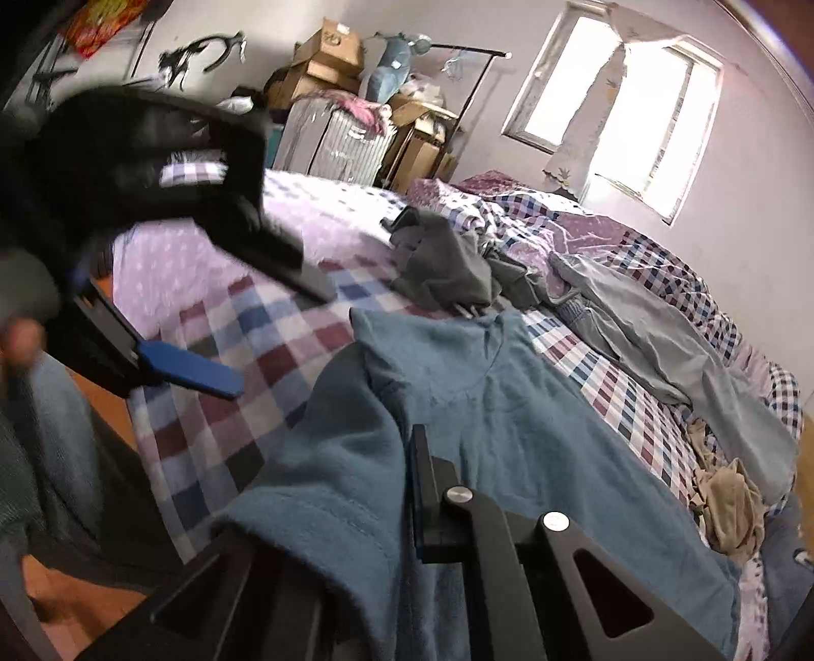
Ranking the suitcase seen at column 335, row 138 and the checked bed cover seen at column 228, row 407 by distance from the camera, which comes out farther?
suitcase
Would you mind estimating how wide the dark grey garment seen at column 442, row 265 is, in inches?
4.1
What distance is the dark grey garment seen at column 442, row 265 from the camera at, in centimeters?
30.7
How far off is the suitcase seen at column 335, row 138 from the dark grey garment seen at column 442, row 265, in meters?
1.083
